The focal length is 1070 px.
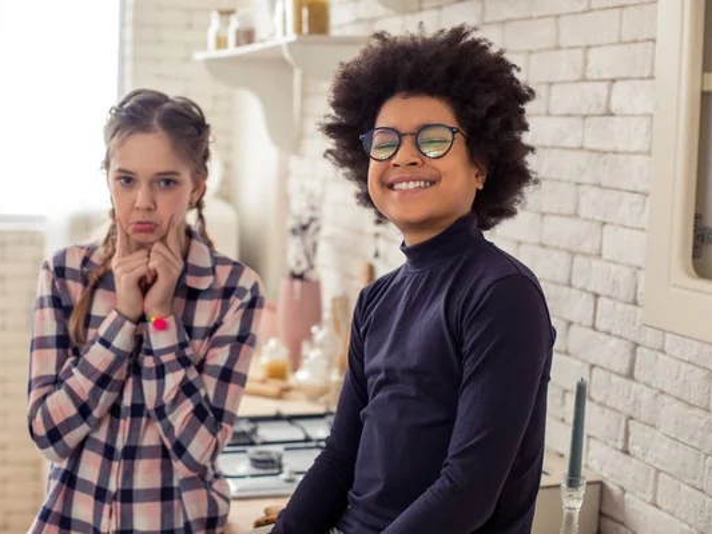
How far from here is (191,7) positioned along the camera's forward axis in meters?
4.50

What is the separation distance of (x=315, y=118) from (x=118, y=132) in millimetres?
1648

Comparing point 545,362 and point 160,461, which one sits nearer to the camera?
point 545,362

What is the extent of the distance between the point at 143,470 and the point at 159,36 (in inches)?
113

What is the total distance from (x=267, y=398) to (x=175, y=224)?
1.17 m

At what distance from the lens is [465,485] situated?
1342 millimetres

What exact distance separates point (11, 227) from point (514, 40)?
270cm

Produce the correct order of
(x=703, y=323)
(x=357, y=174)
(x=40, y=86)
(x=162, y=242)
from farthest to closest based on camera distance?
(x=40, y=86), (x=162, y=242), (x=357, y=174), (x=703, y=323)

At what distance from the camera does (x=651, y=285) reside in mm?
1466

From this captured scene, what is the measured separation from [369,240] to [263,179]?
0.99m

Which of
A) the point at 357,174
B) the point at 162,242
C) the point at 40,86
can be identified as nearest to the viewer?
the point at 357,174

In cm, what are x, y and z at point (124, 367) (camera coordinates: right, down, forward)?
(-43, 19, 200)

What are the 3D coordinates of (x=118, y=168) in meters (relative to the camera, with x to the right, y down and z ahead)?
(-0.45, -0.19, 2.01)

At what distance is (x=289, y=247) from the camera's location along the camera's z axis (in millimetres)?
3874

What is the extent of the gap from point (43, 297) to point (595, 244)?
108 cm

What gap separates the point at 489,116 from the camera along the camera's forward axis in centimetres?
152

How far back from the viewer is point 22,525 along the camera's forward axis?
449 centimetres

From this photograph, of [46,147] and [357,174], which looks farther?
[46,147]

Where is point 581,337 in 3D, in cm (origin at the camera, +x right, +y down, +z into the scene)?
(46, 14, 220)

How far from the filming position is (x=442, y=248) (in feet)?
5.02

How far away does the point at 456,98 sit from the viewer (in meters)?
1.51

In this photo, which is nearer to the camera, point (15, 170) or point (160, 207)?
point (160, 207)

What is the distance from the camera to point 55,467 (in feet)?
6.76
